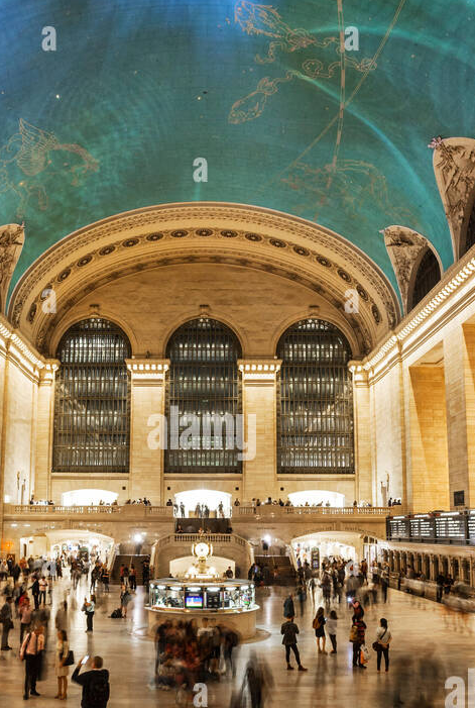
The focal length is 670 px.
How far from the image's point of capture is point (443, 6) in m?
21.3

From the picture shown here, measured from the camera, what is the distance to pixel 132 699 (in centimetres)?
831

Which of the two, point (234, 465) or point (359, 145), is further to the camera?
point (234, 465)

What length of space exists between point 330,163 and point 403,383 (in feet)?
34.5

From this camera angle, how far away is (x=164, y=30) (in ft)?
81.7

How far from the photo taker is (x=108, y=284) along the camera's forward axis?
42.4m

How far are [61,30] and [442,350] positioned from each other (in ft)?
61.8

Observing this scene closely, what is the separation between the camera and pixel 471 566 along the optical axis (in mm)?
20649

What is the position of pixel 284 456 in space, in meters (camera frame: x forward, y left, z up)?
(40.97, -2.88, -6.36)

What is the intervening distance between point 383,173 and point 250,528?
16.5m

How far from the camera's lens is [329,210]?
3556cm

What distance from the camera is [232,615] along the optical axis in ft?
45.2

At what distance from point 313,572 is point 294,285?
1999 centimetres

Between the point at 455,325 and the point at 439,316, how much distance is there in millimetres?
1424

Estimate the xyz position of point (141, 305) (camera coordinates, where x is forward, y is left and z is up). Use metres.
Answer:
(42.41, 5.94, 2.73)

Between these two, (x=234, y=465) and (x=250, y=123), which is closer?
(x=250, y=123)

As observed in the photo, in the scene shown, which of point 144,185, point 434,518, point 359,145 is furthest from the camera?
point 144,185

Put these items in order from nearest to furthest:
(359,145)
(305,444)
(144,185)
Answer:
(359,145)
(144,185)
(305,444)

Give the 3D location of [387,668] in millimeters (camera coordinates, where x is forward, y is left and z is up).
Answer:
(10357, -2464, -5100)

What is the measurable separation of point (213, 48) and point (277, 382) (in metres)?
20.5

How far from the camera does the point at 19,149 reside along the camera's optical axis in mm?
27326

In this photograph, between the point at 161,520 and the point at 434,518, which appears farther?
the point at 161,520

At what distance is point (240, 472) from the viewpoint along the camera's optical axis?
1583 inches
